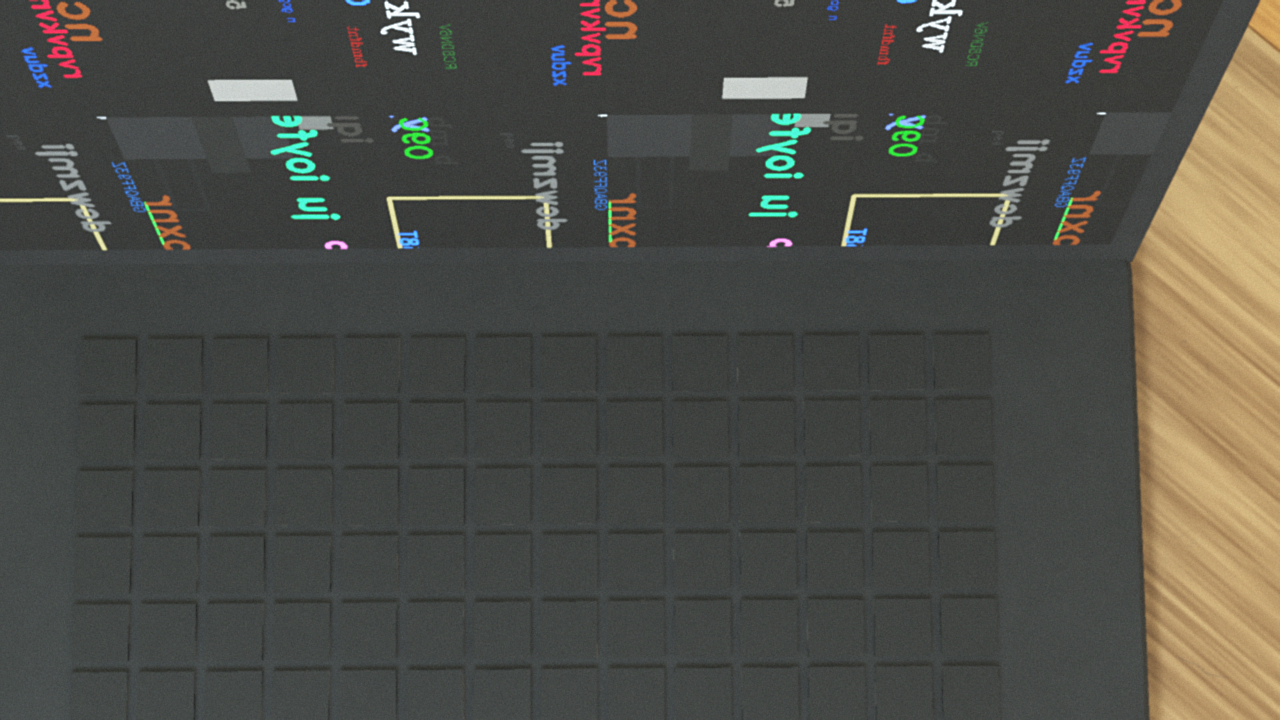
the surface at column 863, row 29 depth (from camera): 429 millimetres
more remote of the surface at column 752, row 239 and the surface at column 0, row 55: The surface at column 752, row 239
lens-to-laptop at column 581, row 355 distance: 522 millimetres
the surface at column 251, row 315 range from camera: 523 millimetres
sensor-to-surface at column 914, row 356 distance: 522 millimetres
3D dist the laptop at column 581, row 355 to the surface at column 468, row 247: 45 millimetres
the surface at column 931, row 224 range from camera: 508 millimetres
